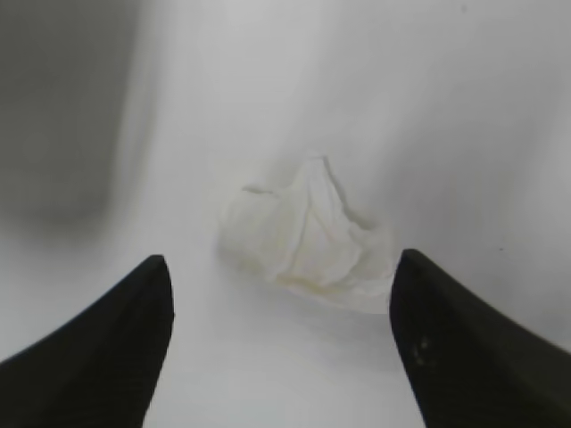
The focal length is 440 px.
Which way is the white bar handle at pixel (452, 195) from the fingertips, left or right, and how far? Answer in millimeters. There isn't a white bar handle in this view.
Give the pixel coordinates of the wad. (309, 236)
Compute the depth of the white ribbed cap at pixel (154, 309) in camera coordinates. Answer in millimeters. I don't see any white ribbed cap in this image.
